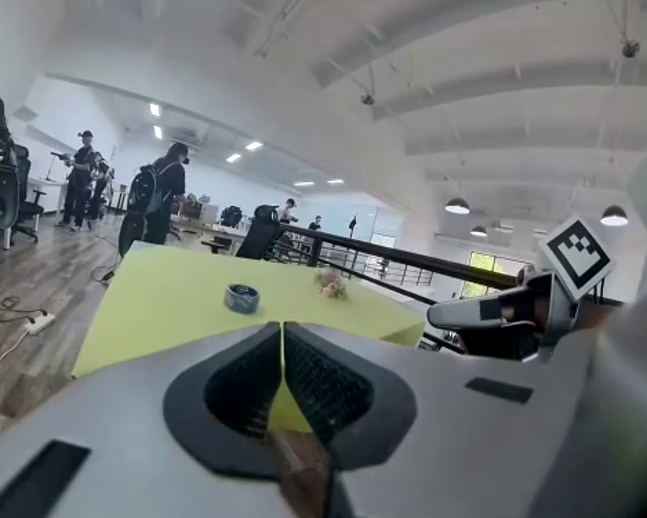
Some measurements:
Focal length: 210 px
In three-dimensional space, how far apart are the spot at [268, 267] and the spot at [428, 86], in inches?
149.1 in
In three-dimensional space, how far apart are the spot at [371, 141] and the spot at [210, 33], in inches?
139.5 in
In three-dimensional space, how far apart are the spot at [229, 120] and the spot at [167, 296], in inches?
106.8 in
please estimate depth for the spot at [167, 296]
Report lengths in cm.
40.6 cm
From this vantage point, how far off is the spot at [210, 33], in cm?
152.5 cm
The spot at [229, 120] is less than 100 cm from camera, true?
no
